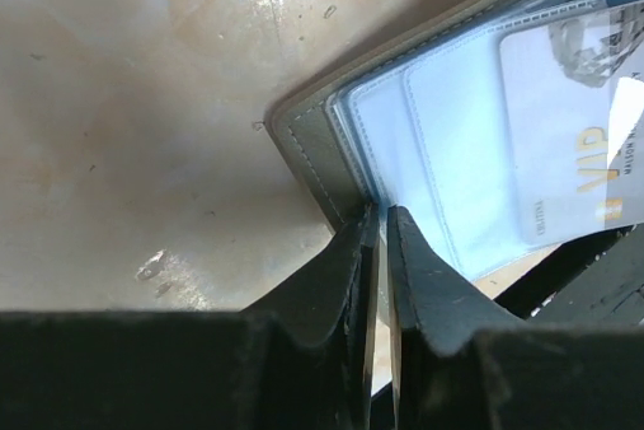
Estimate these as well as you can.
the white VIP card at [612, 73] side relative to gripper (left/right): right
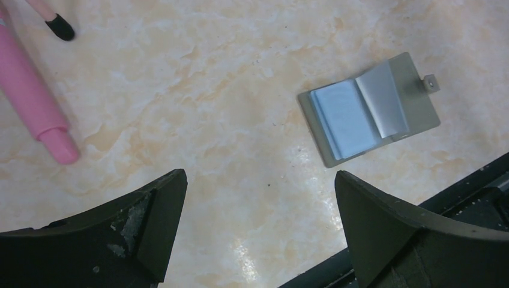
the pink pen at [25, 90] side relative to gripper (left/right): left
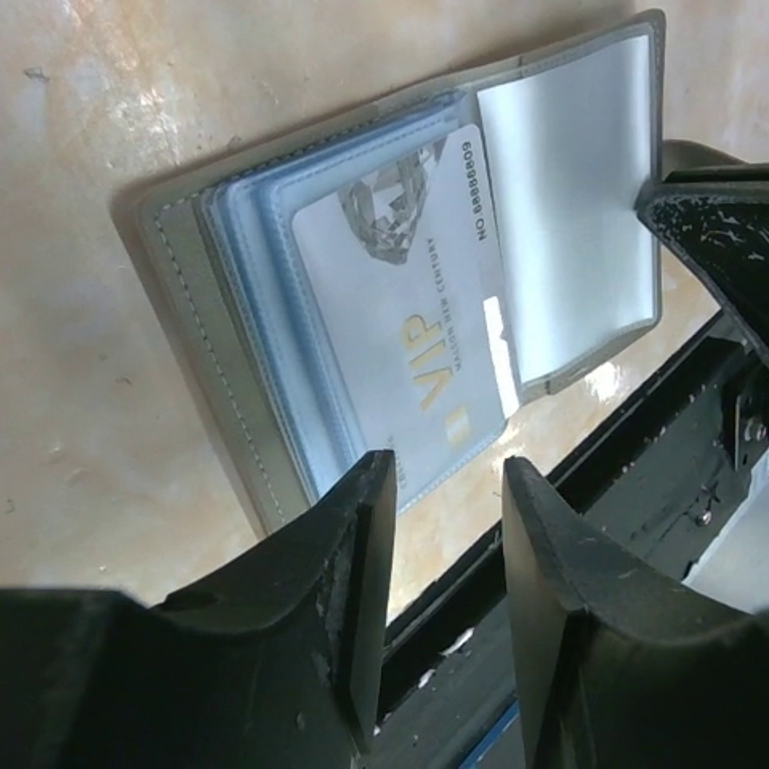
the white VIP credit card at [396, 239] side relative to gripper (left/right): left
